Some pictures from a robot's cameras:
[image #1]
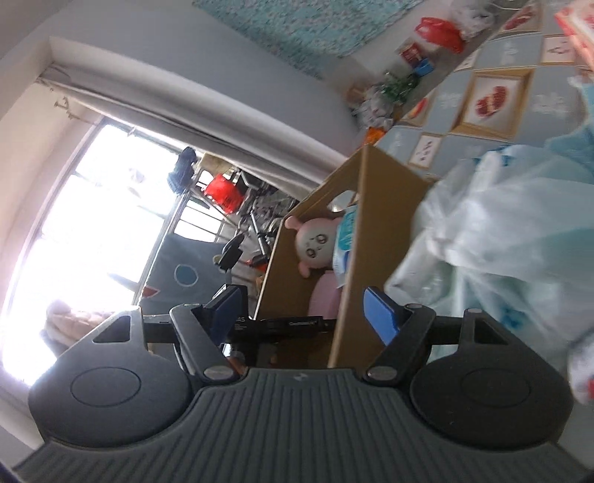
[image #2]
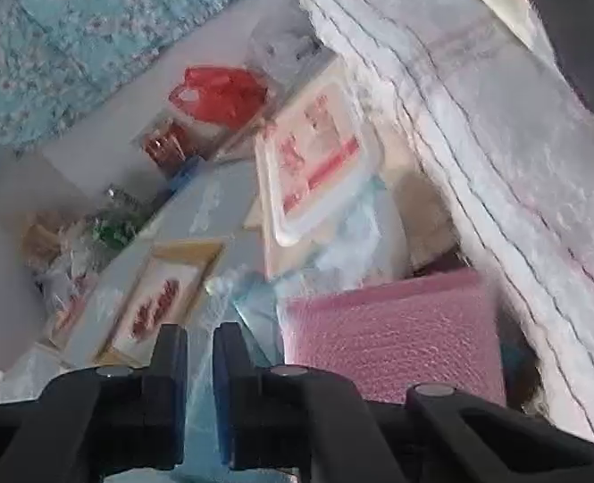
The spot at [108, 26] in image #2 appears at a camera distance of 1.82 m.
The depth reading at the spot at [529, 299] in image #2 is 0.24 m.
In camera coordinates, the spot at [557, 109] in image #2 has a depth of 0.25 m.
